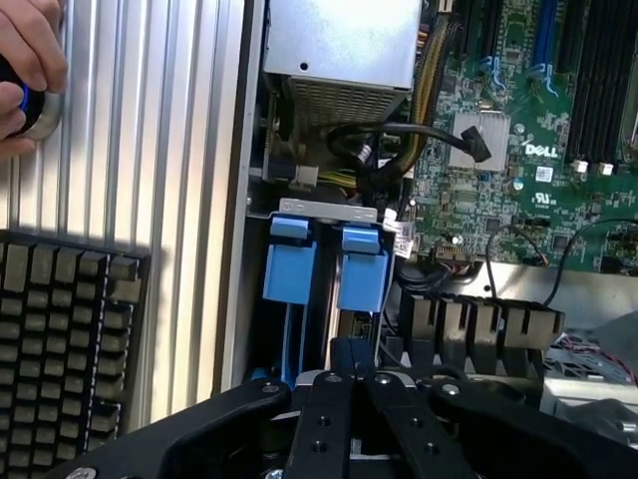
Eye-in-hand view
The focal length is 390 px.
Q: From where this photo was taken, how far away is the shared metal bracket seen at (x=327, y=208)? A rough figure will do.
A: Approx. 7 in.
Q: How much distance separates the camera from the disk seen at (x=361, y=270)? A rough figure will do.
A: Approx. 7 in.
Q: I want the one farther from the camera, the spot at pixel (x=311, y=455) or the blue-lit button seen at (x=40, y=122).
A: The blue-lit button seen at (x=40, y=122).
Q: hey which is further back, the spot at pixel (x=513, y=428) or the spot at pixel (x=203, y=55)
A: The spot at pixel (x=203, y=55).
